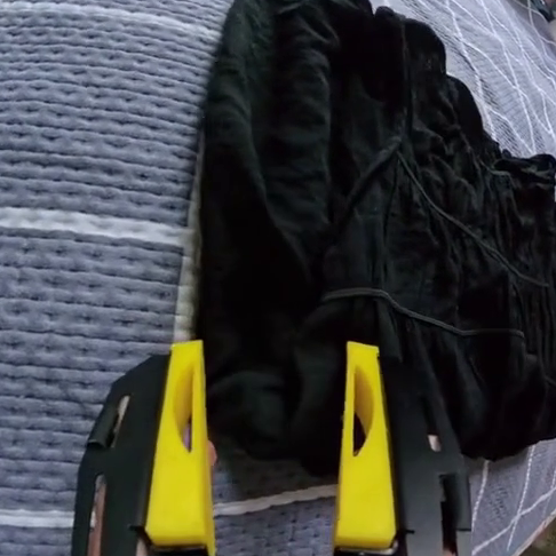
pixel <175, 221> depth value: 16.7 centimeters.
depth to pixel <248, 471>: 16.2 centimeters.
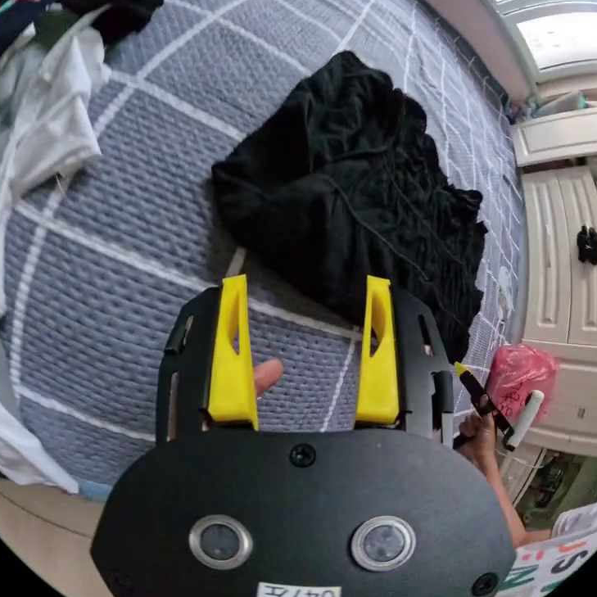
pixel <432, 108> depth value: 39.7 centimeters.
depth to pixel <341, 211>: 22.3 centimeters.
